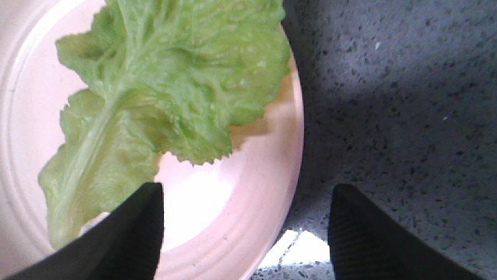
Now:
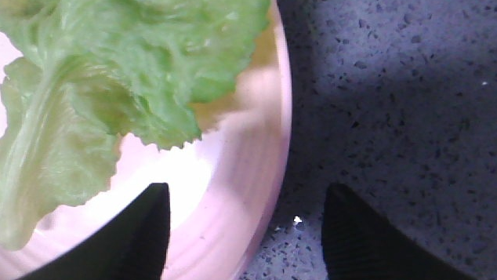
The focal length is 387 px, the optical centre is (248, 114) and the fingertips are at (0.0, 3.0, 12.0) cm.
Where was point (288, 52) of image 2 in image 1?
[302, 90]
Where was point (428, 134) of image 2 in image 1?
[405, 156]
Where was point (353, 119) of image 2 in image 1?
[348, 144]
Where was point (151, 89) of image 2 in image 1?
[198, 115]
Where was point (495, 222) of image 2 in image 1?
[456, 224]
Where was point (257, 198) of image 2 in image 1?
[273, 204]
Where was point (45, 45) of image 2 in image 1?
[109, 81]
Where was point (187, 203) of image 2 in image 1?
[211, 211]
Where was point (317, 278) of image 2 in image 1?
[319, 272]
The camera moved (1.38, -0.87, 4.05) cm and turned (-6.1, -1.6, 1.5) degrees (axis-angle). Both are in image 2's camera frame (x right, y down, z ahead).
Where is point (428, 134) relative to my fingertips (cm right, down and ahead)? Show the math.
Match in image 1: (405, 156)
Lens distortion: small
Corrected for the turn = (405, 156) rotated by (6.1, 1.6, -1.5) degrees = (417, 111)
Parallax in y = 111 - 134 = -23 px
Pixels from centre = 111 - 114 = -3 px
Depth = (focal length * move down - pixels from centre * move ahead) / parallax = (387 * (-0.87) - (-3) * 4.05) / (-23) = (-336.69 - (-12.15)) / (-23) = -324.54 / (-23) = 14.1 cm
Right of the camera = (x - centre x) * depth / focal length = (428 - 248) * 14.1 / 387 = 6.6 cm
Down from the camera = (y - centre y) * depth / focal length = (134 - 114) * 14.1 / 387 = 0.7 cm
From the fingertips = (right, down, depth) - fingertips = (6.6, 0.7, 14.1) - (0.0, 3.0, 12.0) = (6.6, -2.3, 2.1) cm
Between the fingers? no
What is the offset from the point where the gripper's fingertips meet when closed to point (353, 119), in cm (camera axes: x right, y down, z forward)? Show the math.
Match in image 1: (348, 144)
Lens distortion: small
Corrected for the turn = (348, 144) rotated by (6.1, 1.6, -1.5) degrees = (360, 100)
Parallax in y = 100 - 119 = -19 px
Pixels from centre = 100 - 114 = -14 px
Depth = (focal length * move down - pixels from centre * move ahead) / parallax = (387 * (-0.87) - (-14) * 4.05) / (-19) = (-336.69 - (-56.7)) / (-19) = -279.99 / (-19) = 14.7 cm
Right of the camera = (x - centre x) * depth / focal length = (353 - 248) * 14.7 / 387 = 4.0 cm
Down from the camera = (y - centre y) * depth / focal length = (119 - 114) * 14.7 / 387 = 0.2 cm
From the fingertips = (right, down, depth) - fingertips = (4.0, 0.2, 14.7) - (0.0, 3.0, 12.0) = (4.0, -2.8, 2.7) cm
Between the fingers? no
